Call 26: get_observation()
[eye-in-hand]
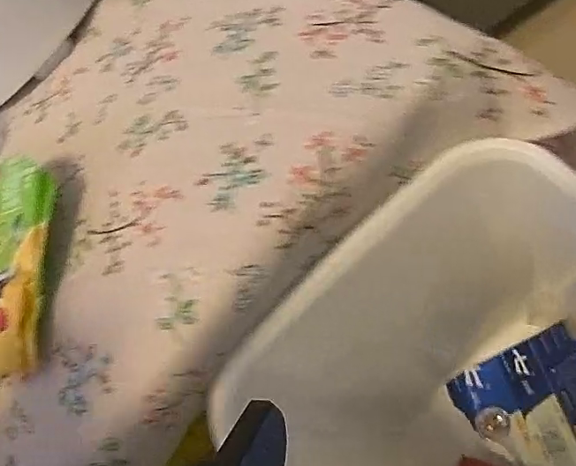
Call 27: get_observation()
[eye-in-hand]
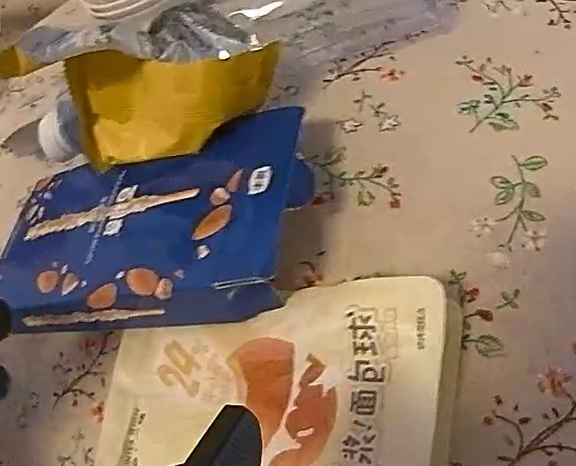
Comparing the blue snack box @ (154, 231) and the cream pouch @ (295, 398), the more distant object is the blue snack box.
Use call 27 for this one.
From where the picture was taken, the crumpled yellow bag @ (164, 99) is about 22.8 cm away.
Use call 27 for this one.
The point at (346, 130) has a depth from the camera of 25.2 cm.
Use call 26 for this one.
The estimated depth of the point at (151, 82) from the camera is 34.2 cm.
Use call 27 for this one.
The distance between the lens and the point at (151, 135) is 23.8 cm.
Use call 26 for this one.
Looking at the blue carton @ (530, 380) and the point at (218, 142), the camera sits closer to the point at (218, 142).
